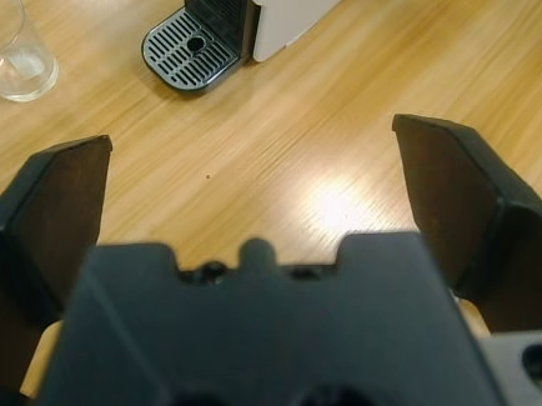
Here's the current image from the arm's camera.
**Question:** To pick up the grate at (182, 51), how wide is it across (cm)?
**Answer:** ~8.3cm

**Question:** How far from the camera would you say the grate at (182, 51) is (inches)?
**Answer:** ~14.9in

